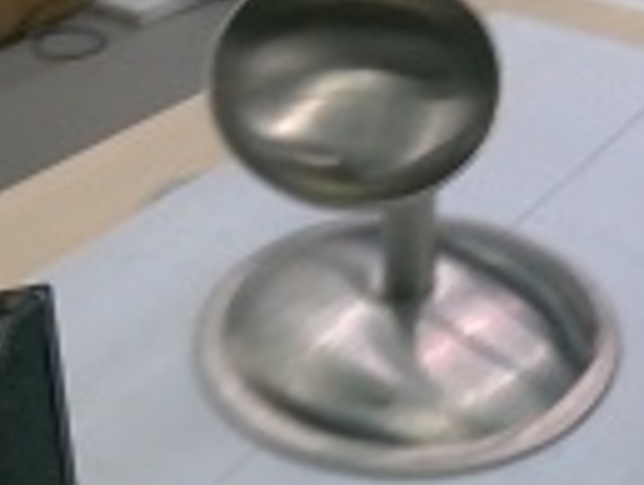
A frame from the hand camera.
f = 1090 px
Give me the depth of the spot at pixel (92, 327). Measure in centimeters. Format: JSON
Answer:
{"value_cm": 40.1}
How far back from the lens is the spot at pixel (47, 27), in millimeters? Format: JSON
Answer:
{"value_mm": 2339}
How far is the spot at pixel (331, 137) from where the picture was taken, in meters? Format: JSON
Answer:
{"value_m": 0.263}
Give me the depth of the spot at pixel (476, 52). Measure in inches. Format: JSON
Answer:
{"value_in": 10.7}
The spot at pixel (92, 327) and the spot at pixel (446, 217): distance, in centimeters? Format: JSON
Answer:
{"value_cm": 14.6}
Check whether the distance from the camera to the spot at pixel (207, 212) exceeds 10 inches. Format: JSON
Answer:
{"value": true}
